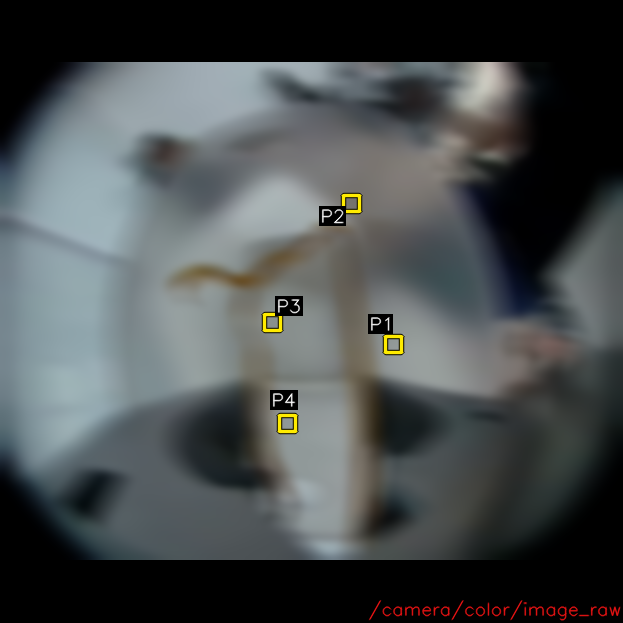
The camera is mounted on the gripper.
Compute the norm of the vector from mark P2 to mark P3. around 328mm
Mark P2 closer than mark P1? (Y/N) N
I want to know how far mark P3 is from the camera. around 294mm
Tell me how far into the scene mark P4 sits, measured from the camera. around 259mm
